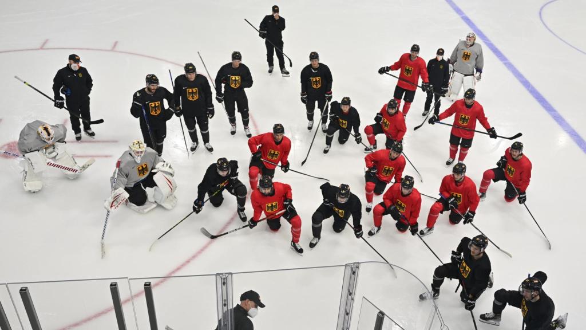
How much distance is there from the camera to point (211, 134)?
6598mm

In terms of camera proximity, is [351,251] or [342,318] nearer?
[342,318]

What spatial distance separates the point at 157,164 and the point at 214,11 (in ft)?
19.8

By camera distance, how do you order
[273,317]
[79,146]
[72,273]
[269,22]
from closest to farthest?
[273,317], [72,273], [79,146], [269,22]

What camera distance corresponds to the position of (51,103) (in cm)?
705

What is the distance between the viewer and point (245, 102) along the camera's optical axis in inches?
249

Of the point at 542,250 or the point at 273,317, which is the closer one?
the point at 273,317

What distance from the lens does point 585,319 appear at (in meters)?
4.34

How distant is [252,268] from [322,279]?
146cm

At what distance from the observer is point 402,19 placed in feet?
33.3

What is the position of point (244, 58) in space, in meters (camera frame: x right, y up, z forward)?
(-0.87, 1.88, 8.56)

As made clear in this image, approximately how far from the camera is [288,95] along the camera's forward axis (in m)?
7.54

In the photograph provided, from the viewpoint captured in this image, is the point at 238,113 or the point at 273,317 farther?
the point at 238,113

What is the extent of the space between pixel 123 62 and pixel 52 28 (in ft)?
6.88

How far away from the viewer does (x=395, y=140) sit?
6086 mm

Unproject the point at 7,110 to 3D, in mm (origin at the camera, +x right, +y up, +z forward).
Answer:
(-4012, 767, 6797)

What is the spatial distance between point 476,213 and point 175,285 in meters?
3.69

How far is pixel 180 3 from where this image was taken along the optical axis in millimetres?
10352

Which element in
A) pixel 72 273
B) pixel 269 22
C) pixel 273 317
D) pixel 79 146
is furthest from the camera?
pixel 269 22

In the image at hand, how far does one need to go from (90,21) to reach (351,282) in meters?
8.29

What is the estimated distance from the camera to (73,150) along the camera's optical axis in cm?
613

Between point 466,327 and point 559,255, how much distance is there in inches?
59.8

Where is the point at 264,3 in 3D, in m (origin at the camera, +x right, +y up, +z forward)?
(-0.63, 3.51, 10.55)
